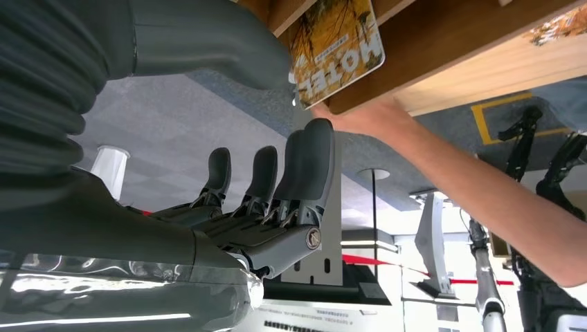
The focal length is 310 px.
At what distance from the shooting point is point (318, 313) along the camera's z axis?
4275 millimetres

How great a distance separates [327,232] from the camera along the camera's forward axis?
3.251 ft

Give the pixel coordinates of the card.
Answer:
(337, 43)
